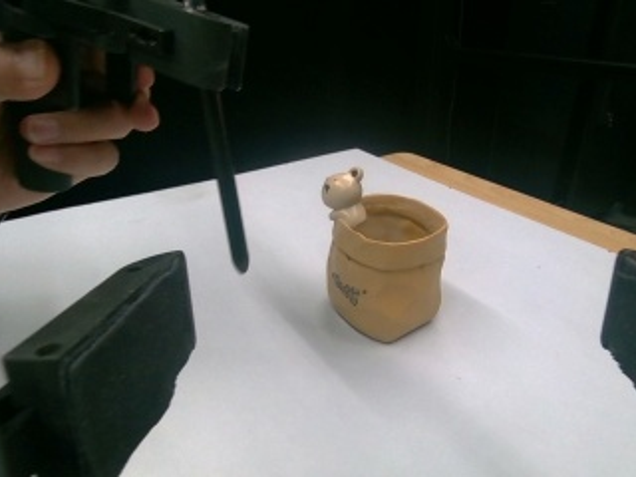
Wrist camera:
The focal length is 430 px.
Pixel (x=203, y=28) is at a depth of 155 mm.
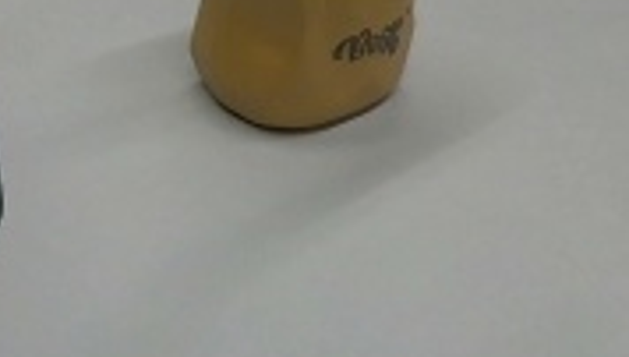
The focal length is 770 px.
Pixel (x=482, y=157) is at a depth of 278 mm.
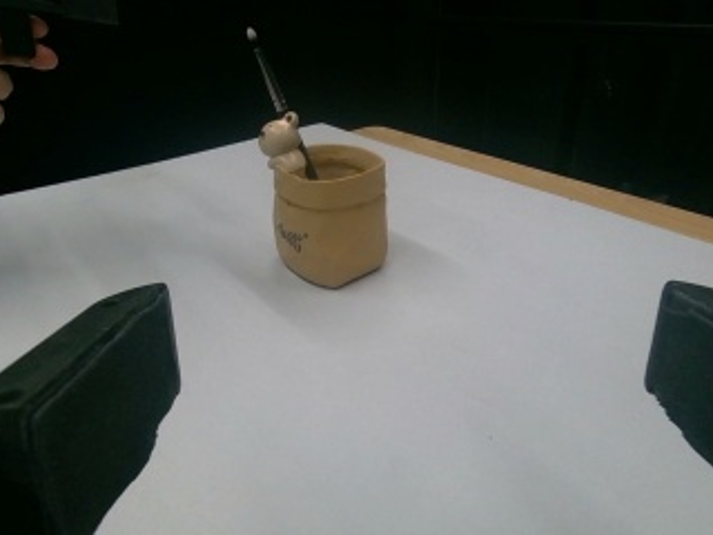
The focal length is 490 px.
Pixel (x=217, y=308) is at a depth of 316 mm.
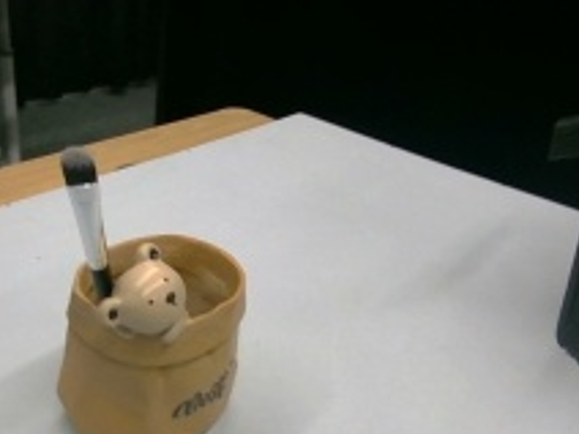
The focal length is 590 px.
Pixel (x=189, y=222) is at a depth of 466 mm.
